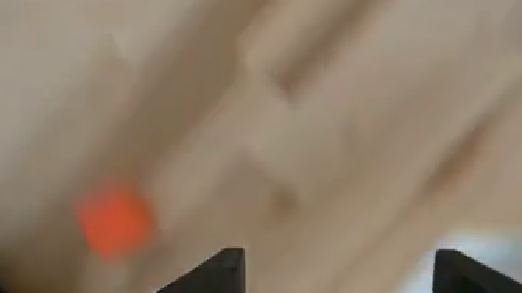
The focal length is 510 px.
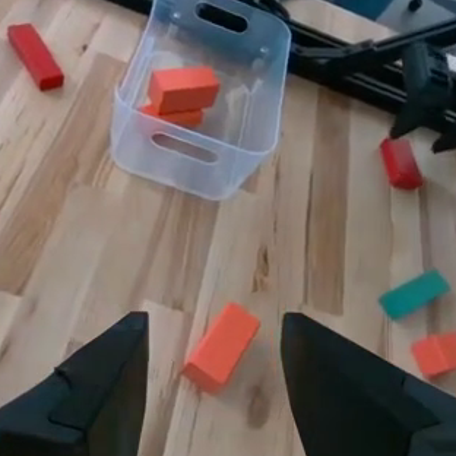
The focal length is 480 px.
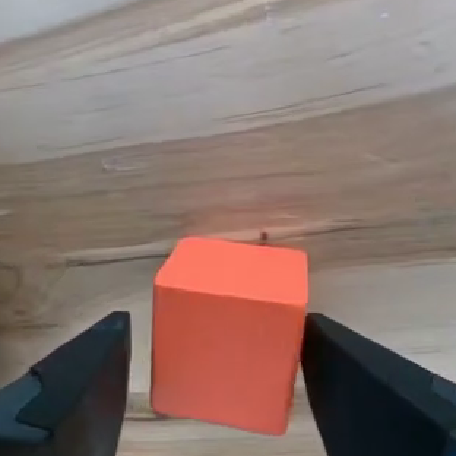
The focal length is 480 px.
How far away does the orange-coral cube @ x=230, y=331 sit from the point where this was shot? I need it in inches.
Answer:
3.7 inches.
